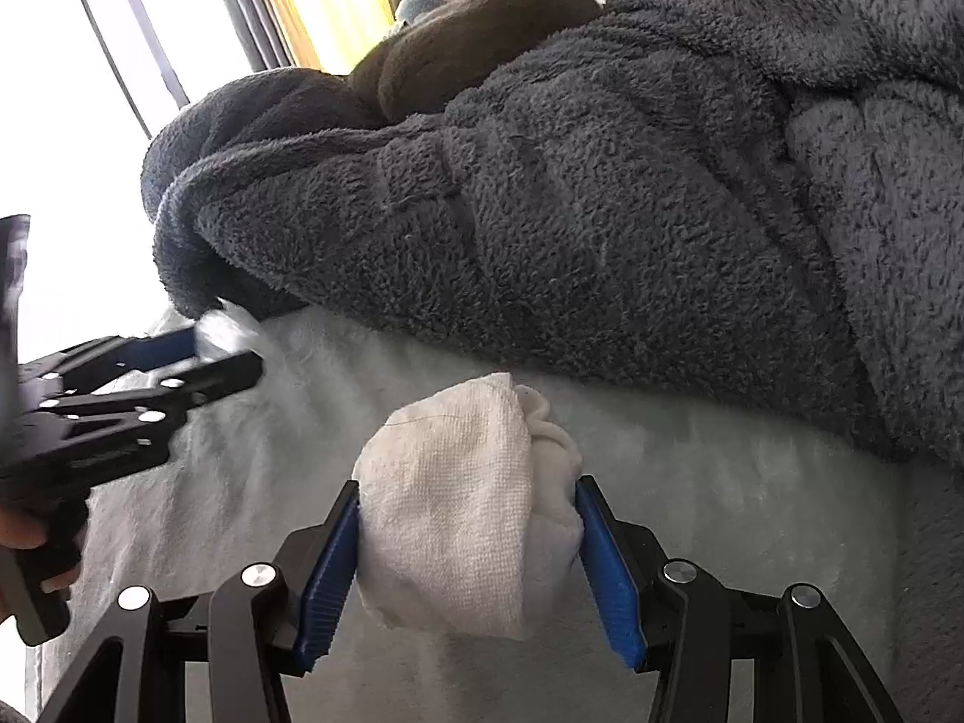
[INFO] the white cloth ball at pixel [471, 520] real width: 5.1 cm
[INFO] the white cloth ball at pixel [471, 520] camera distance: 9.4 cm
